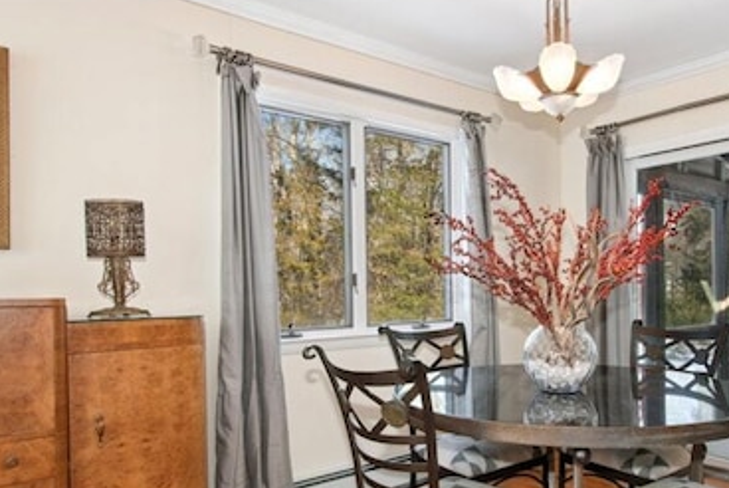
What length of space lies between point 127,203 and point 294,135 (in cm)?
115

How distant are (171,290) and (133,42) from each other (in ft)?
3.53

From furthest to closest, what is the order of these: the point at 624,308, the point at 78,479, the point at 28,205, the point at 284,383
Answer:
the point at 624,308, the point at 284,383, the point at 28,205, the point at 78,479

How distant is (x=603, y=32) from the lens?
311cm

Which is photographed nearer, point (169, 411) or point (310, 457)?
point (169, 411)

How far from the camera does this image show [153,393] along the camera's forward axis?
7.11ft

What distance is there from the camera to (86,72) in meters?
2.63

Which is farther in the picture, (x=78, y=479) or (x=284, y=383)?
(x=284, y=383)

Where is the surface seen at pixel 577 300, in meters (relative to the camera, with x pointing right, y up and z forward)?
(0.71, -0.19, 1.84)

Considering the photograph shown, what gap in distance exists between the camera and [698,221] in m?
3.47

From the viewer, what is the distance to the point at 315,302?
3254 mm

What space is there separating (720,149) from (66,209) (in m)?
3.44

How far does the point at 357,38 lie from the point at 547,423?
2.45 m

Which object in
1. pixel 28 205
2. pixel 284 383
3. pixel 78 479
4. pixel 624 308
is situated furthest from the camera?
pixel 624 308

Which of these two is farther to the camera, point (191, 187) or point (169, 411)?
point (191, 187)

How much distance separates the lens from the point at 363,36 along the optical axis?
10.9ft

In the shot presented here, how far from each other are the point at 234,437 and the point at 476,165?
212 centimetres

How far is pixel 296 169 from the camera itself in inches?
128

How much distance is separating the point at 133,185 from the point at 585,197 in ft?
9.20

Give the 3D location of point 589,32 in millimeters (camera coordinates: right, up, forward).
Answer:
(1245, 1162, 3119)

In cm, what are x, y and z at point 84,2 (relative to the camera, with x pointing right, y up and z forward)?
(-112, 98, 265)

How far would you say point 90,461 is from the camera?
205 cm

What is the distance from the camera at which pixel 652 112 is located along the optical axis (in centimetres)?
360
